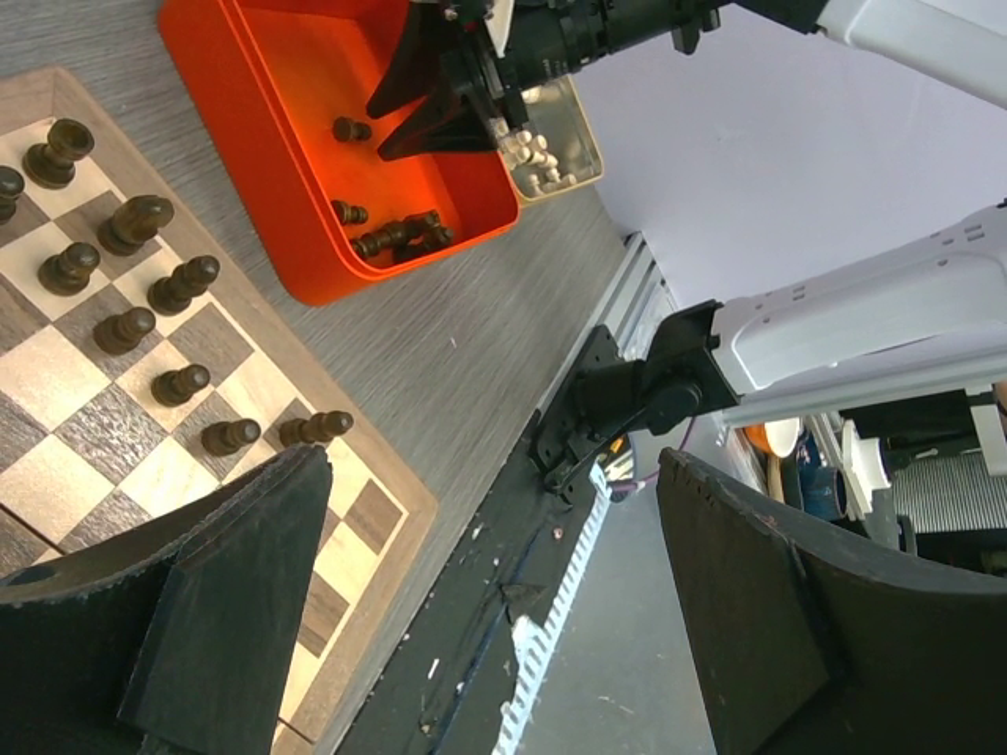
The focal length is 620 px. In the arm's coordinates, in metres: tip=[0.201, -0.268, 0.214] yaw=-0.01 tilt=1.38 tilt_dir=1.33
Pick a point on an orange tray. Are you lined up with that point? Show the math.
Orange tray: at (246, 66)
Where the gripper would land if lowered vertically: (147, 538)
Error right in the image ≈ -0.023 m (measured in the arm's xy plane; from this camera angle, the point appears right of the landing spot)
Error up in the image ≈ 0.221 m
Image right, in the arm's axes = (cos(yaw), sin(yaw)) = (cos(-0.01), sin(-0.01)) = (1.000, -0.010)
Image up, in the arm's axes = (-sin(yaw), cos(yaw)) = (0.010, 1.000)
Move = error right × image right + error up × image up = -0.023 × (1.000, -0.010) + 0.221 × (0.010, 1.000) = (-0.021, 0.221) m
Target = tip + move = (0.201, -0.268) + (-0.021, 0.221) = (0.180, -0.047) m
Distance to move = √((-0.021)² + 0.221²) = 0.222 m
Lined up (within 0.02 m)? 0.222 ≥ 0.02, so no
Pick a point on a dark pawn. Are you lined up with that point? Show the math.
Dark pawn: at (65, 274)
Where the gripper would land if lowered vertically: (147, 538)
Error right in the image ≈ -0.065 m
Error up in the image ≈ 0.085 m
Image right, in the arm's axes = (cos(yaw), sin(yaw)) = (cos(-0.01), sin(-0.01)) = (1.000, -0.010)
Image up, in the arm's axes = (-sin(yaw), cos(yaw)) = (0.010, 1.000)
Move = error right × image right + error up × image up = -0.065 × (1.000, -0.010) + 0.085 × (0.010, 1.000) = (-0.064, 0.086) m
Target = tip + move = (0.201, -0.268) + (-0.064, 0.086) = (0.137, -0.182) m
Distance to move = √((-0.064)² + 0.086²) = 0.107 m
Lined up (within 0.02 m)? 0.107 ≥ 0.02, so no
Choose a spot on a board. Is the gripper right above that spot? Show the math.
Board: at (99, 460)
Where the gripper would land if lowered vertically: (147, 538)
Error right in the image ≈ -0.033 m
Error up in the image ≈ 0.023 m
Image right, in the arm's axes = (cos(yaw), sin(yaw)) = (cos(-0.01), sin(-0.01)) = (1.000, -0.010)
Image up, in the arm's axes = (-sin(yaw), cos(yaw)) = (0.010, 1.000)
Move = error right × image right + error up × image up = -0.033 × (1.000, -0.010) + 0.023 × (0.010, 1.000) = (-0.033, 0.023) m
Target = tip + move = (0.201, -0.268) + (-0.033, 0.023) = (0.168, -0.245) m
Distance to move = √((-0.033)² + 0.023²) = 0.040 m
Lined up (within 0.02 m)? 0.040 ≥ 0.02, so no
